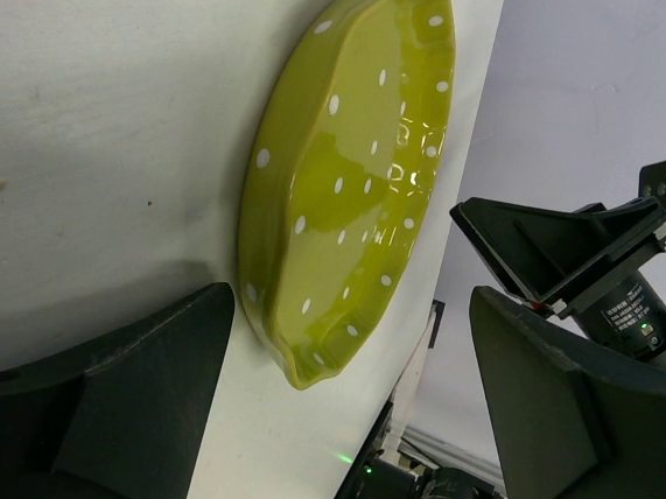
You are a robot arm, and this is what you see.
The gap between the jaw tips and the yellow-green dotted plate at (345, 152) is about 7.3 centimetres.
